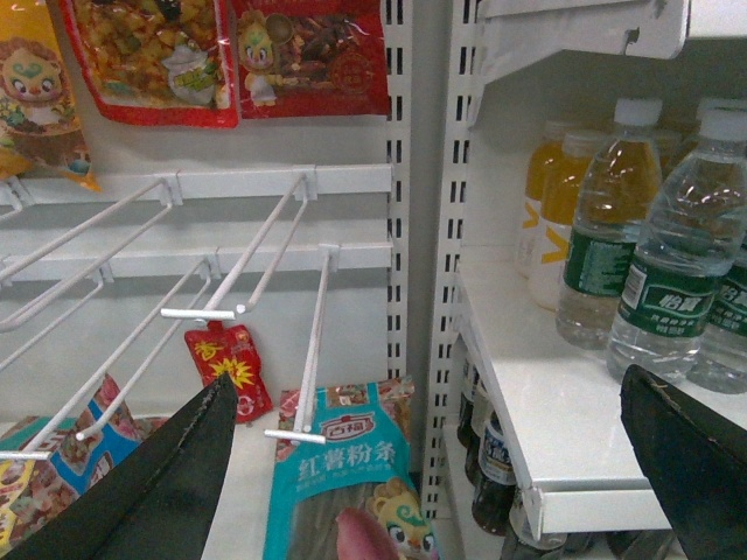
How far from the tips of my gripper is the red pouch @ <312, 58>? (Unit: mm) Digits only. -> 412
